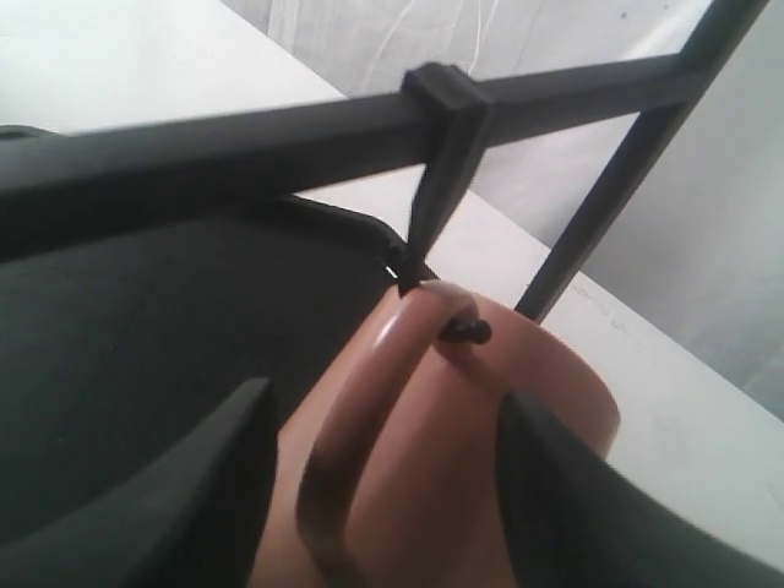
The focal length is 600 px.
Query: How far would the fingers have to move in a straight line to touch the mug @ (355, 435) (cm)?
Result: roughly 1.2 cm
